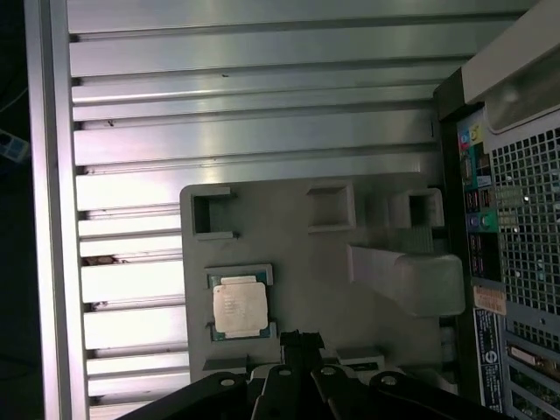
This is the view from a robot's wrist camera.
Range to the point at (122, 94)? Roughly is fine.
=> 305 mm
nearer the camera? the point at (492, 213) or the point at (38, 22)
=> the point at (492, 213)
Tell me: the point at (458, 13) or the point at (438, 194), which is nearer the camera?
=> the point at (438, 194)
